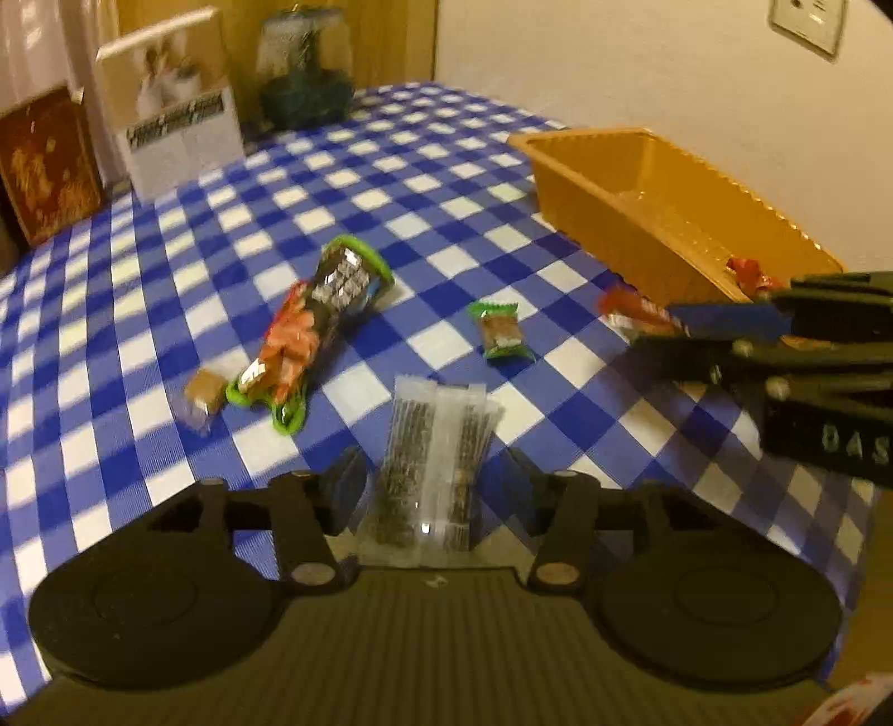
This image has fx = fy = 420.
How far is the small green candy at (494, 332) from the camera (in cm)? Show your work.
Real span ≈ 2.3 cm
Opposite edges: (480, 336), (520, 326)
Span in pixels = √((520 − 480)² + (336 − 326)²) = 41 px
Distance = focal length × real span / span in pixels = 420 × 2.3 / 41 = 23.6 cm
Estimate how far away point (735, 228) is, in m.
0.309
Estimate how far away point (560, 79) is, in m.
0.470
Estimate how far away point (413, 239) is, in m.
0.300
